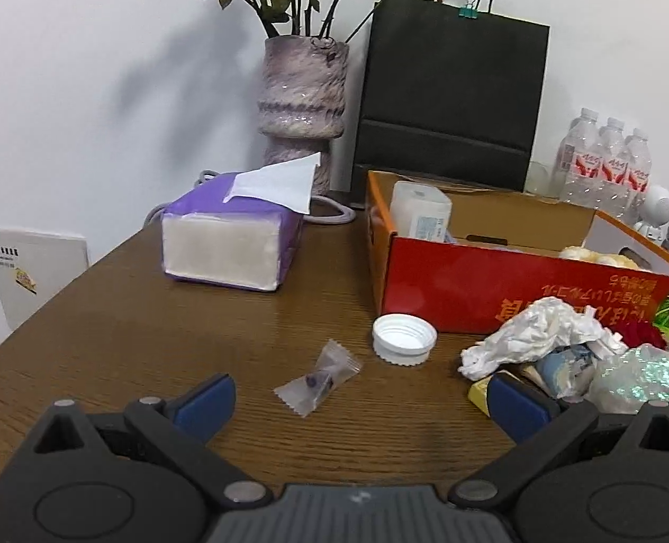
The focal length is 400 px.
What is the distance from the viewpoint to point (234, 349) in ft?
0.791

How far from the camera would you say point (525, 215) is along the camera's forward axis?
1.515 ft

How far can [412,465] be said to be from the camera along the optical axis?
16.9 cm

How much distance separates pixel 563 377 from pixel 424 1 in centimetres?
50.8

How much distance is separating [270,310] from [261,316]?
0.037 feet

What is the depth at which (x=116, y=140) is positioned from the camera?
26.18 inches

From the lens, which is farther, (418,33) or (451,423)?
(418,33)

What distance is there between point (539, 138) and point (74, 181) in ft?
3.039

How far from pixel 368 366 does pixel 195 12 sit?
0.672 meters

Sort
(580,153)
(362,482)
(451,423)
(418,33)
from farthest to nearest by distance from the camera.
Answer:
1. (580,153)
2. (418,33)
3. (451,423)
4. (362,482)

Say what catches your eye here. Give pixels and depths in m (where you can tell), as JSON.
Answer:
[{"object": "black paper bag", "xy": [452, 98], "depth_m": 0.495}, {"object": "white cap", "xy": [405, 338], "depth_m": 0.241}, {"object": "small clear wrapper", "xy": [318, 380]}, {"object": "purple tissue pack", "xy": [229, 240], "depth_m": 0.291}, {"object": "red cardboard box", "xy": [496, 289], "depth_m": 0.259}]

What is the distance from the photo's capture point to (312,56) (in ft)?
1.560

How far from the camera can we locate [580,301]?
0.860 ft

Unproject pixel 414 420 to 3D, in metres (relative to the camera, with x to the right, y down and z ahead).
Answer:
(0.042, 0.079, 0.197)

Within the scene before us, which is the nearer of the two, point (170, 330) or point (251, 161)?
point (170, 330)

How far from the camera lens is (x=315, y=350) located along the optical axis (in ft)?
0.818

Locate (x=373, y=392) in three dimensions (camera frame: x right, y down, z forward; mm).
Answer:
(22, 69, 217)

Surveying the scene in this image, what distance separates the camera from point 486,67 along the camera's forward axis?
0.473 meters
